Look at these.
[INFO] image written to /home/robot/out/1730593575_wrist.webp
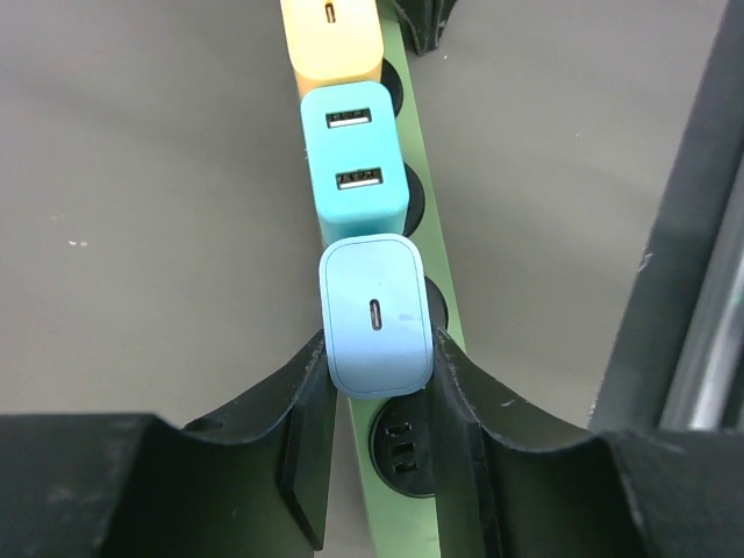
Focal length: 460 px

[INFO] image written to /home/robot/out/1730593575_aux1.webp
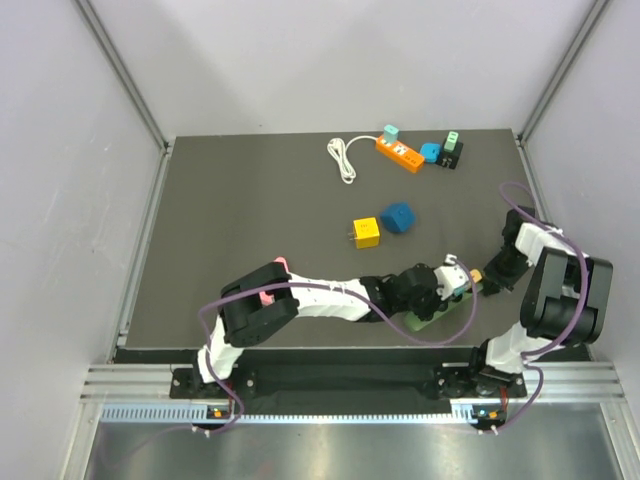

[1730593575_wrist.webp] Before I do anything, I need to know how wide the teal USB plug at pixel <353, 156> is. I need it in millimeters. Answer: Close to 26 millimetres.
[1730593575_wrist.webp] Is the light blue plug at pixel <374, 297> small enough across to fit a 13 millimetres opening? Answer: no
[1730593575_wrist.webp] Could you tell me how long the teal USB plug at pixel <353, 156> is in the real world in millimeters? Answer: Estimated 43 millimetres.
